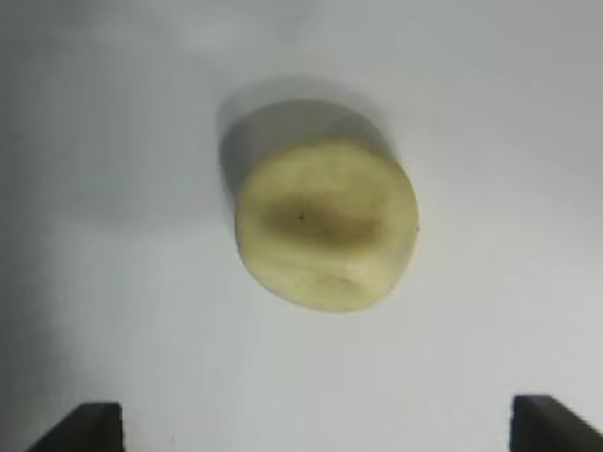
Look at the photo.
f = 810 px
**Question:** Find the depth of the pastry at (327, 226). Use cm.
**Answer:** It's roughly 25cm from the lens.

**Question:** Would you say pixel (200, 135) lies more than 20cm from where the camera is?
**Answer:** Yes.

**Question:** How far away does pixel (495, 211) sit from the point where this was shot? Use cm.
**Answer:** Around 28cm.

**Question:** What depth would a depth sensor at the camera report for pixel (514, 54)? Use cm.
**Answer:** Around 27cm.

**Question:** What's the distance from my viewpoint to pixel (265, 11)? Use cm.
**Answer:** 28cm or so.

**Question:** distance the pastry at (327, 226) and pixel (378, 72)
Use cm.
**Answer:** They're about 6cm apart.

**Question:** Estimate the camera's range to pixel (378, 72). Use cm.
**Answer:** That's 28cm.

